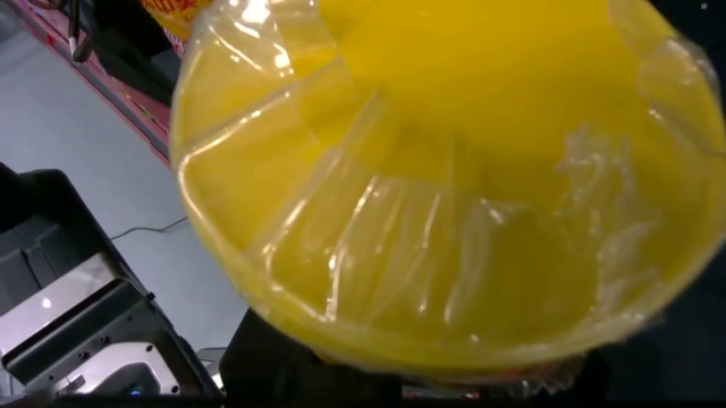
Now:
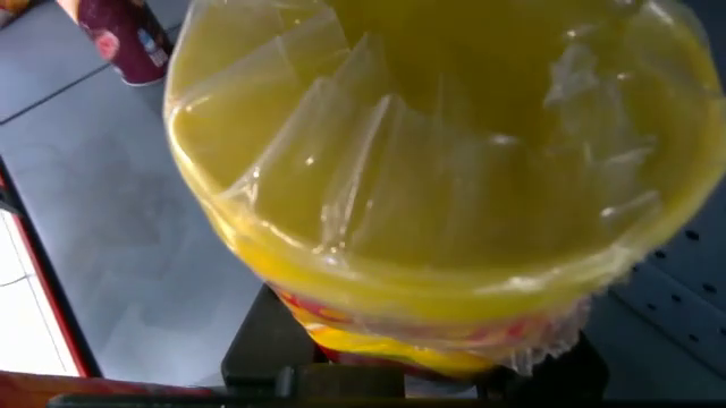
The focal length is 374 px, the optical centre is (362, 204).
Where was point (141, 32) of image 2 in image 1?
out of view
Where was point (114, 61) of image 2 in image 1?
out of view
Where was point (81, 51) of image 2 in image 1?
out of view
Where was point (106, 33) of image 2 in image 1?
out of view
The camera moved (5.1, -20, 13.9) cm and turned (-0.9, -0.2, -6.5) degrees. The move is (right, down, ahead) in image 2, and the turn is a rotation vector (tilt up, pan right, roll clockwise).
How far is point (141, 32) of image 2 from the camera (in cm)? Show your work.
Same point in image 1: out of view, so can't triangulate
Depth by eye ≈ 34.4 cm
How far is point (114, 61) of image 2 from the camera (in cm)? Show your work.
Same point in image 1: out of view, so can't triangulate
Depth by eye ≈ 35.9 cm
